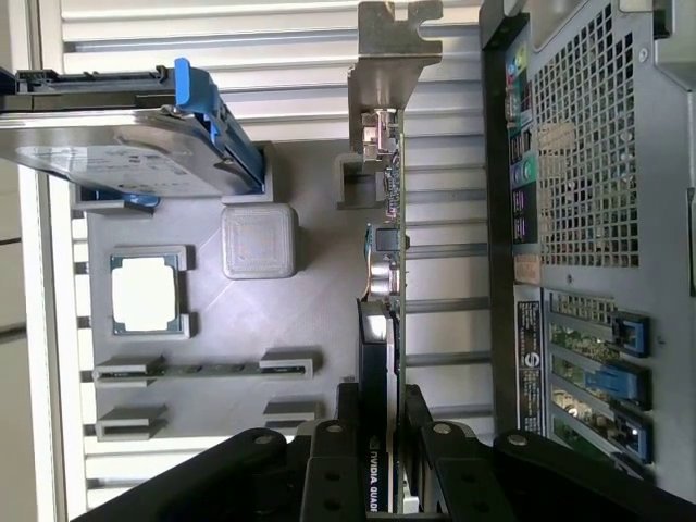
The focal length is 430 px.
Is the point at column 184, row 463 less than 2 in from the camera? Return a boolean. False
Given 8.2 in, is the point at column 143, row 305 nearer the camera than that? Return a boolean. False
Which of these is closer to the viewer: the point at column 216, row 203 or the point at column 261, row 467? point at column 261, row 467
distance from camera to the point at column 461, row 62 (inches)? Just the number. 12.0
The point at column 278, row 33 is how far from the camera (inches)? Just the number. 12.1
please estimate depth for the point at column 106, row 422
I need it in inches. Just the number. 11.1
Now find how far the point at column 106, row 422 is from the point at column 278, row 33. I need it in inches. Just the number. 11.5
